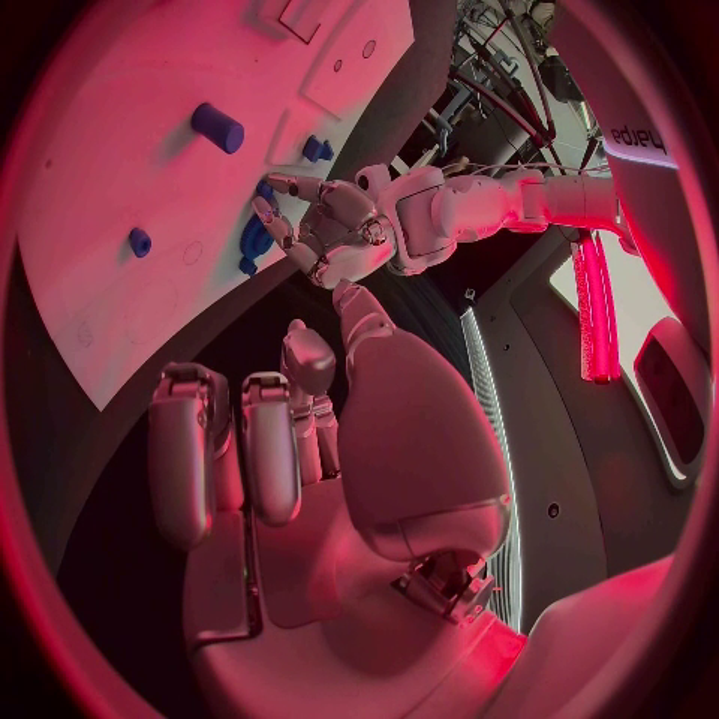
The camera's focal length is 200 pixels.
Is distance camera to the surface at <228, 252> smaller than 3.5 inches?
nope

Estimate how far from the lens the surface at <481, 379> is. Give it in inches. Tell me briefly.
The surface at <481, 379> lies at roughly 79.5 inches from the camera.

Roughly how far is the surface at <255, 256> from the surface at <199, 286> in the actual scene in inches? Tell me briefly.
Taking depth into account, the surface at <255, 256> and the surface at <199, 286> are 3.3 inches apart.

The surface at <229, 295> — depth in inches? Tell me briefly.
The distance between the lens and the surface at <229, 295> is 11.0 inches.

